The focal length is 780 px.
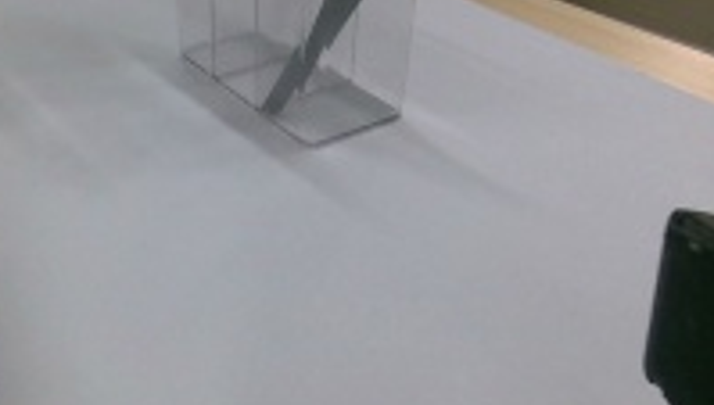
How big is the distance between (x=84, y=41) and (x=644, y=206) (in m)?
0.307

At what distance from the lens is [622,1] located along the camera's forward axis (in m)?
1.619

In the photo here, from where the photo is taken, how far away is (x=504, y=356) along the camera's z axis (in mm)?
255

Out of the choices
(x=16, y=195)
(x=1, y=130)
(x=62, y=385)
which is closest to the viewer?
(x=62, y=385)

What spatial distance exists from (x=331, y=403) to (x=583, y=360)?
0.268ft

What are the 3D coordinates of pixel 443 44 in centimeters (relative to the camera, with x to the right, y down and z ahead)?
(4.7, -9.0, 45.3)

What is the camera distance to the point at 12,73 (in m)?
0.398

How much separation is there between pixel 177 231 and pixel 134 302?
43 mm

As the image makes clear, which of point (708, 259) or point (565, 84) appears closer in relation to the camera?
point (708, 259)

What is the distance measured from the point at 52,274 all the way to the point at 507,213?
0.178 meters

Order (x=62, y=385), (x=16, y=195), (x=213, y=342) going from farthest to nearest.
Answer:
(x=16, y=195) → (x=213, y=342) → (x=62, y=385)

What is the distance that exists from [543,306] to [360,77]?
0.438 feet

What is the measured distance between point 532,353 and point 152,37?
11.67 inches

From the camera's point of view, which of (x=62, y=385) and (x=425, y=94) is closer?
(x=62, y=385)

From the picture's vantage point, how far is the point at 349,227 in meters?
0.307

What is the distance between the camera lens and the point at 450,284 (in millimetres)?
283

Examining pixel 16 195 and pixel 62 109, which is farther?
pixel 62 109

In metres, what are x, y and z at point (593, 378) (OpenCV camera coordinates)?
(0.071, 0.054, 0.250)

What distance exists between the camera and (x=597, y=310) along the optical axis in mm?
278

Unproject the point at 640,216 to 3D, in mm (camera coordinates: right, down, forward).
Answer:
(110, 6, 326)

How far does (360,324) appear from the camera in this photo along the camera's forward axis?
0.859ft

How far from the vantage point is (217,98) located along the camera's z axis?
1.273ft

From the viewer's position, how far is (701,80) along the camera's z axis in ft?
1.561
